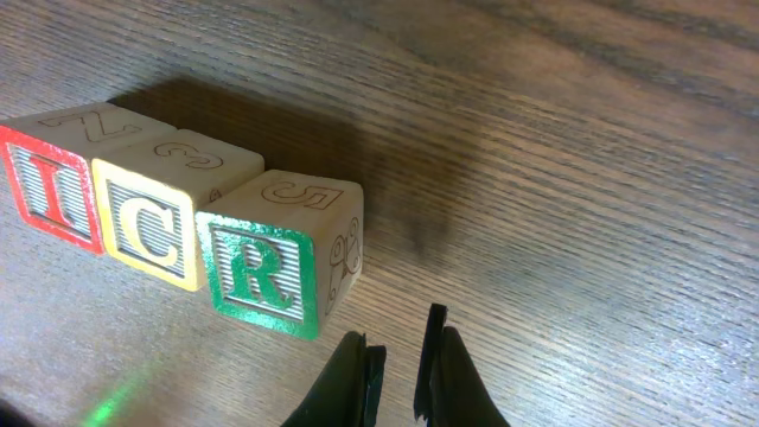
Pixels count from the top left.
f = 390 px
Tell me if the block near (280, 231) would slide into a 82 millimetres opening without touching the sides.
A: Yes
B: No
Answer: A
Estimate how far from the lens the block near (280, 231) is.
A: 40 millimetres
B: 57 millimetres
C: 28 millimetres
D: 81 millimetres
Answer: D
